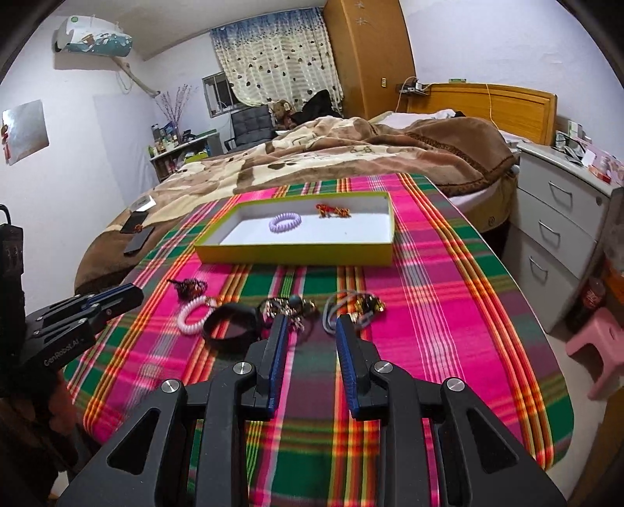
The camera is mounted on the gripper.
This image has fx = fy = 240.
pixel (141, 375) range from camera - 19 centimetres
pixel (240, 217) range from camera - 45 centimetres
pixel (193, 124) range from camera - 226 centimetres
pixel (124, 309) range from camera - 15 centimetres
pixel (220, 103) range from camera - 224 centimetres
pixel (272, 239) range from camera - 37 centimetres
